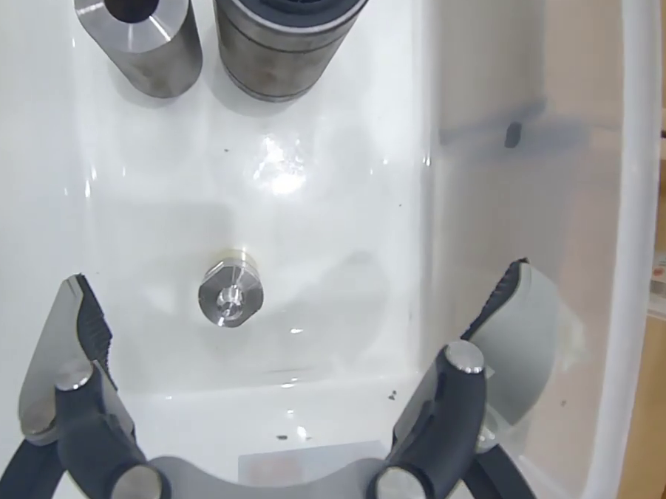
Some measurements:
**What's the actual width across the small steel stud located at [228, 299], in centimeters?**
2.6 cm.

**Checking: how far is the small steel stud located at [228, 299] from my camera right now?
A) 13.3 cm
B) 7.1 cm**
A

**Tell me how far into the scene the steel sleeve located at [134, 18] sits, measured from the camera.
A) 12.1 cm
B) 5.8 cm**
A

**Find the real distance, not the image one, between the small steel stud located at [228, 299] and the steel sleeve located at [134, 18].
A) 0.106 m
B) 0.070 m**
A

